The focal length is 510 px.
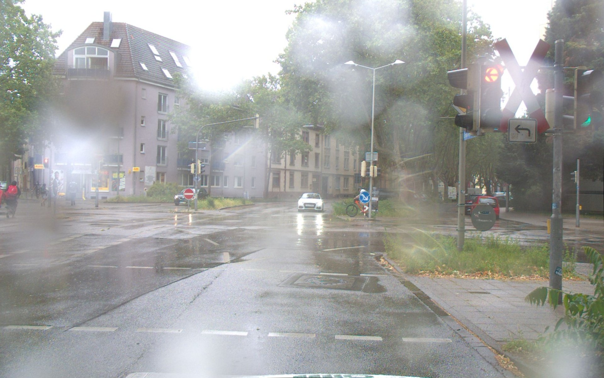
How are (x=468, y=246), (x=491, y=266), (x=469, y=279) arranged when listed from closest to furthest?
1. (x=469, y=279)
2. (x=491, y=266)
3. (x=468, y=246)

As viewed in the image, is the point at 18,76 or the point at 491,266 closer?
the point at 491,266

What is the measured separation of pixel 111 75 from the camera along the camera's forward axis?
52635 mm

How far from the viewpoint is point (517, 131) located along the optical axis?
276 inches

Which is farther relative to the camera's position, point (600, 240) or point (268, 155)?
point (268, 155)

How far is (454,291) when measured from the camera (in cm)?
770

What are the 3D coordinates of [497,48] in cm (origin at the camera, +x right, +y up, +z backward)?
(263, 180, -699)

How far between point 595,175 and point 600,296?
187cm

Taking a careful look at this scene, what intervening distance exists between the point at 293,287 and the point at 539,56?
4.71 metres

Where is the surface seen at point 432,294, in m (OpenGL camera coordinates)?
(1.83, -1.51, -7.40)

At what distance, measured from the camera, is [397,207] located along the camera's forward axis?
3492 cm

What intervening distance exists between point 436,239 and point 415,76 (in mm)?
27411

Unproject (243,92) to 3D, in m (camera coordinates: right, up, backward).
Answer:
(-7.13, 10.05, -57.47)

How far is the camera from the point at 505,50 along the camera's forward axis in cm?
701

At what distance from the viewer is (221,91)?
183 ft

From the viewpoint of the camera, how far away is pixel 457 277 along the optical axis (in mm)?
8934

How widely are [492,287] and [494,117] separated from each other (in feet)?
8.90

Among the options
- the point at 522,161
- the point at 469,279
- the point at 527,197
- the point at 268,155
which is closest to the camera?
the point at 469,279

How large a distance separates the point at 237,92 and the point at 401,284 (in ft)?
159

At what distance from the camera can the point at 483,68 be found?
7131mm

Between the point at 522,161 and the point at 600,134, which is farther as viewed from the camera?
the point at 522,161

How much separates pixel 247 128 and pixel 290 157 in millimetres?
21172

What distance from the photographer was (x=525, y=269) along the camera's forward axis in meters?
9.41
